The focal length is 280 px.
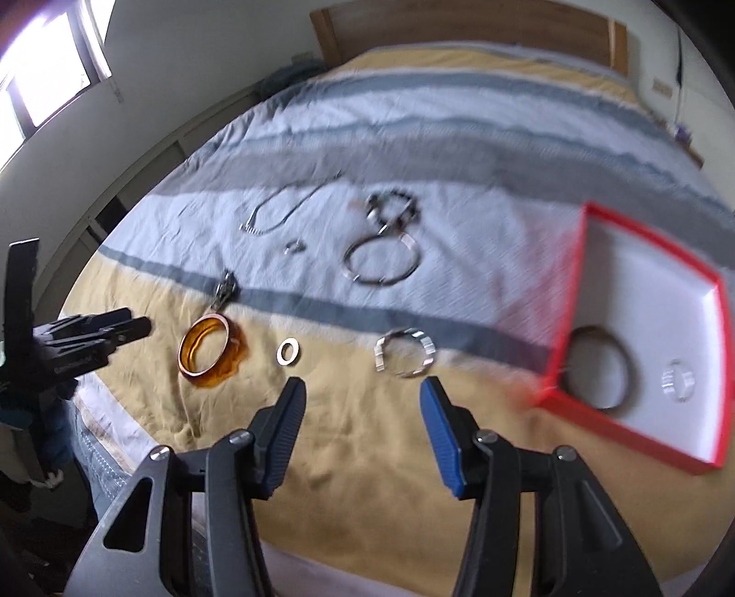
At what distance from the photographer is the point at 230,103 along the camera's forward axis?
1.237m

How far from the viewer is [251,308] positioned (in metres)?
0.260

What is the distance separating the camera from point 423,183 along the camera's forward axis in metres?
0.308

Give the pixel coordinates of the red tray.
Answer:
[602, 413]

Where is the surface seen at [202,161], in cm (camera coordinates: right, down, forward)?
(-45.3, -41.4, 61.9)

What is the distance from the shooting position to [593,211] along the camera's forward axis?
0.647ft

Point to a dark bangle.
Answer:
(600,368)

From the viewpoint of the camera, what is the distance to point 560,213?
0.790 ft

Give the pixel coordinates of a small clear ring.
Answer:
(678, 380)

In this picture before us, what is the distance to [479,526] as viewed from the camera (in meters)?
0.044

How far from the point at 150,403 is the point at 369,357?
23.8 centimetres

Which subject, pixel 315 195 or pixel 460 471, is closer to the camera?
pixel 460 471

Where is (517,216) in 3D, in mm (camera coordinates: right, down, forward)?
(158, -95, 248)

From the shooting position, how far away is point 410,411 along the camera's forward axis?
0.170 metres

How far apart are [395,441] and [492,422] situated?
0.062 metres

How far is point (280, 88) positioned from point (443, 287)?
1797mm

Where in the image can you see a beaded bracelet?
(393, 207)

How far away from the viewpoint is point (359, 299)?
0.234 metres

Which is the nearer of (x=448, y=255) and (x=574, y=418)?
(x=574, y=418)

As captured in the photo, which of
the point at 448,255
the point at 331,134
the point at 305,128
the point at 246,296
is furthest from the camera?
the point at 305,128

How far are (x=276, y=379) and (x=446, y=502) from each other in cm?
15.1
